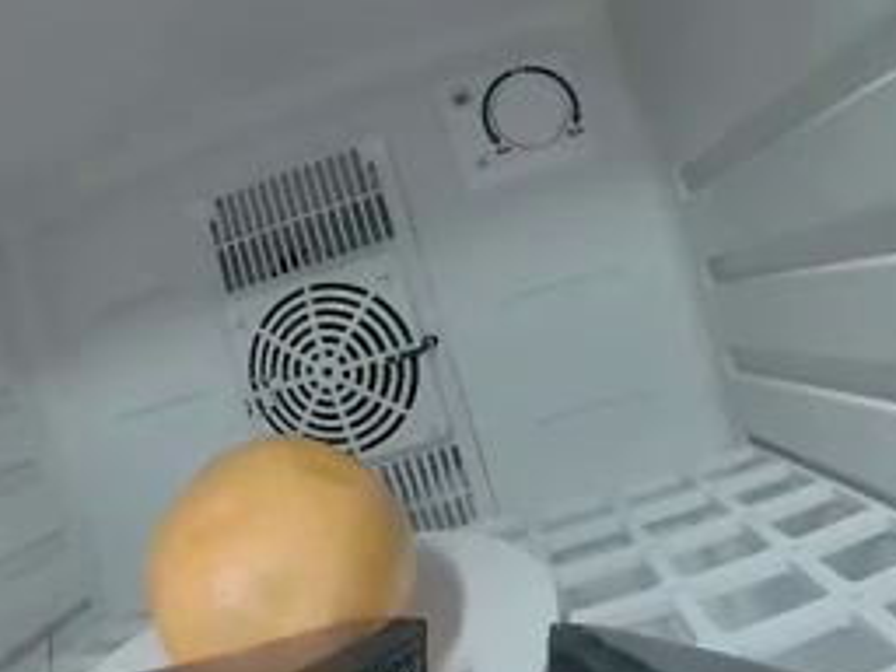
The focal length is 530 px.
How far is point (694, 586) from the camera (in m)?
0.141
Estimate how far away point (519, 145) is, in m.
0.237
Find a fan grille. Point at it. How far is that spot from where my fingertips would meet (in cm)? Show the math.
Where the fingertips would meet: at (445, 618), depth: about 10.7 cm
Fan grille: at (337, 351), depth: about 24.4 cm
Forward = object depth - fingertip depth = 24.4 - 10.7 = 13.7 cm
Right of the fingertips: about -5.9 cm
Down from the fingertips: about -6.2 cm
Distance = sqrt(forward^2 + right^2 + down^2) = sqrt(13.7^2 + (-5.9)^2 + (-6.2)^2) = 16.2 cm
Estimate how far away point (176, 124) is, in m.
0.220
